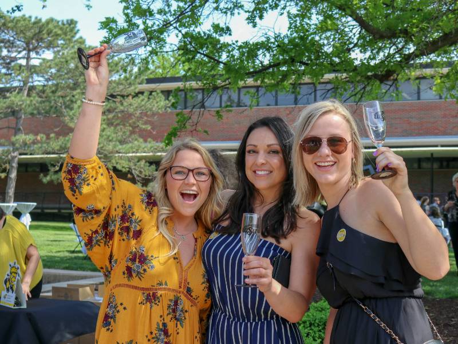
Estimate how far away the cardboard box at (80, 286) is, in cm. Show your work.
Opposite edges: (66, 284), (94, 292)
Real span ≈ 34.1 cm
Apparent span = √((94 − 66)² + (292 − 284)²) = 29 px
Focal length ≈ 510 px
Distance = focal length × real span ÷ apparent span = 510 × 34.1 ÷ 29 = 599.7 cm
